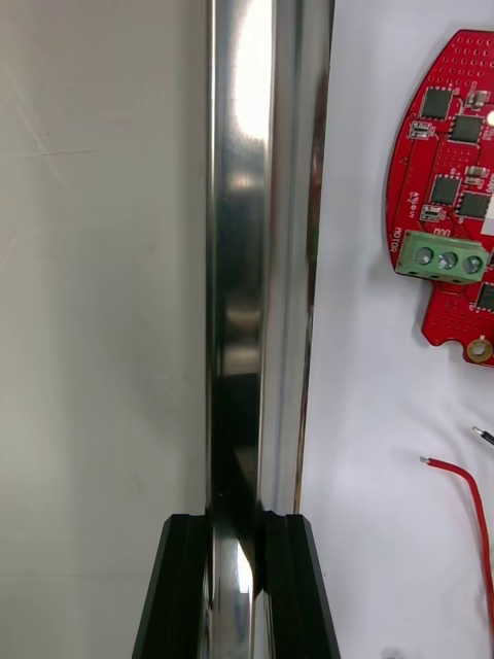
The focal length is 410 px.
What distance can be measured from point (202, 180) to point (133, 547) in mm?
115

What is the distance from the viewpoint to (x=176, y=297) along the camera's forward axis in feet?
0.35

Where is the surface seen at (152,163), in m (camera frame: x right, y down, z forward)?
(-0.021, -0.041, 0.099)

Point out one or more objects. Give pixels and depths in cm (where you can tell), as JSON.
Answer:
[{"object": "circuit board", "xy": [453, 207], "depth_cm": 9.6}, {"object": "red cable", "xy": [482, 522]}]

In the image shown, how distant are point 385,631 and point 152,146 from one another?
166mm

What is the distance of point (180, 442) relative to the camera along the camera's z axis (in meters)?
0.12

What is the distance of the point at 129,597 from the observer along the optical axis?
0.14 meters

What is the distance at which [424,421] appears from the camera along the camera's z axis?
4.48 inches

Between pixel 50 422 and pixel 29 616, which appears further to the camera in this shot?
pixel 29 616

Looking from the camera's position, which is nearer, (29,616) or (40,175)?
(40,175)

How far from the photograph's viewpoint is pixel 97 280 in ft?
0.35

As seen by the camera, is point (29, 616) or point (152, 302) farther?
point (29, 616)

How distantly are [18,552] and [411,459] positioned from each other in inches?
5.18

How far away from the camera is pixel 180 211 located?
0.335ft

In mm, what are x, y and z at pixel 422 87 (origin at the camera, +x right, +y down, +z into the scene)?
(42, -55, 91)

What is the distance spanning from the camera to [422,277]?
0.328 feet

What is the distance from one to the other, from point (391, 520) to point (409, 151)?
0.341ft

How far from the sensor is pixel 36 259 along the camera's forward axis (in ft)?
0.35
